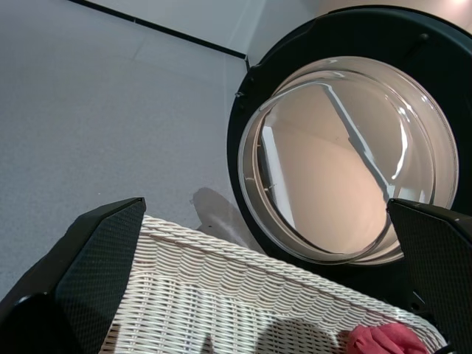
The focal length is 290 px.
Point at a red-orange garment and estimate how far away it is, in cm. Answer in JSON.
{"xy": [392, 338], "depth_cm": 28.6}
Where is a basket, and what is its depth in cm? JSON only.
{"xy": [203, 294], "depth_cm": 25.5}
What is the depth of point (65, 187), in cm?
65.4
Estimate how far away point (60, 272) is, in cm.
6.5
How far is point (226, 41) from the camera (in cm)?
165.7
